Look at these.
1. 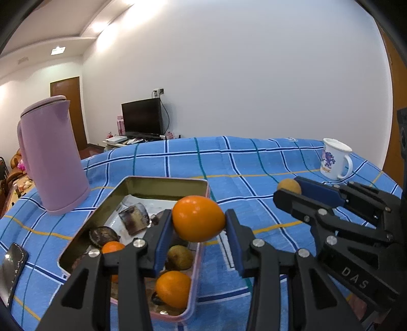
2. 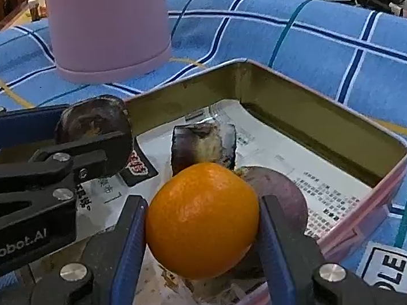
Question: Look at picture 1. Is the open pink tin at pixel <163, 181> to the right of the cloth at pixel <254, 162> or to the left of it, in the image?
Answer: left

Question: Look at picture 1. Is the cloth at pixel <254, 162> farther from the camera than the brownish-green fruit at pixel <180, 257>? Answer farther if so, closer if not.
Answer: farther

